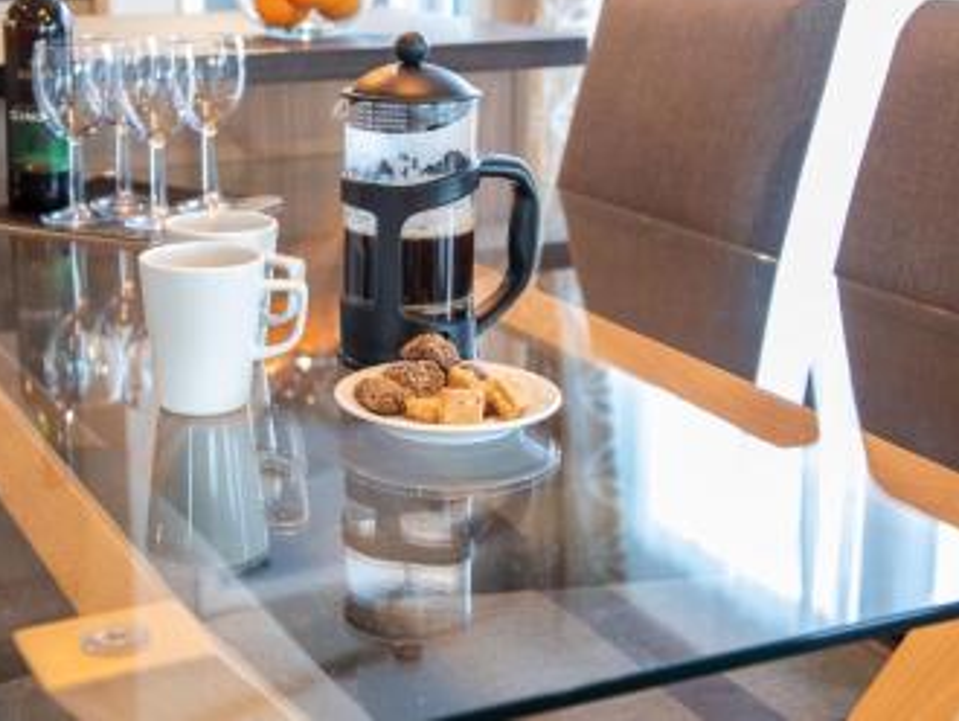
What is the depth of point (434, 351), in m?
1.08
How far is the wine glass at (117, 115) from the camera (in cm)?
172.3
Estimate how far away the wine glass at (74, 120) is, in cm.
163.7
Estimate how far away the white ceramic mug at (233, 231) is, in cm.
139.9
